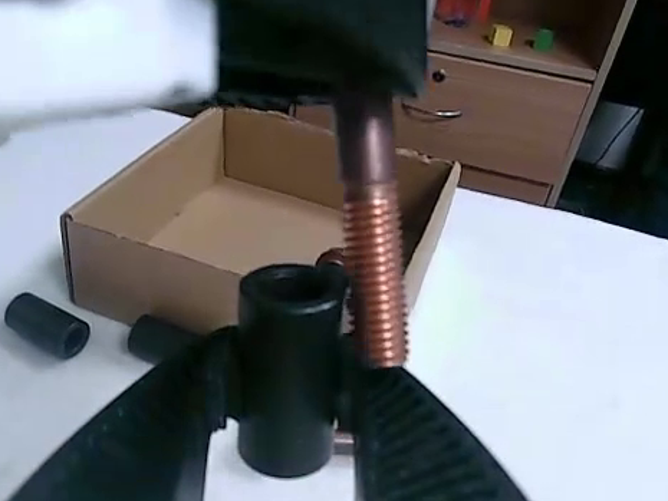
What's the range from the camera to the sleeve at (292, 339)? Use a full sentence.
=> In camera coordinates, the sleeve at (292, 339) has a depth of 119 millimetres.
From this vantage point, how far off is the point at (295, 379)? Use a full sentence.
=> The camera sees the point at (295, 379) at a depth of 123 millimetres.
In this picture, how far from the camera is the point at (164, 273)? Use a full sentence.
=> The depth of the point at (164, 273) is 281 millimetres.
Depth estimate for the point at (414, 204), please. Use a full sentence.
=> Relative to the camera, the point at (414, 204) sits at a depth of 434 millimetres.
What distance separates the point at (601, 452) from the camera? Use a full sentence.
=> From the lens, the point at (601, 452) is about 289 millimetres away.
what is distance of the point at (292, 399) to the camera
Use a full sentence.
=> From where the picture was taken, the point at (292, 399) is about 124 millimetres away.
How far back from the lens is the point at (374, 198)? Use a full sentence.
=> The estimated depth of the point at (374, 198) from the camera is 115 millimetres.
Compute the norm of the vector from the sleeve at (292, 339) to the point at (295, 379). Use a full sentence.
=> A string stretched from the sleeve at (292, 339) to the point at (295, 379) would measure 9 millimetres.
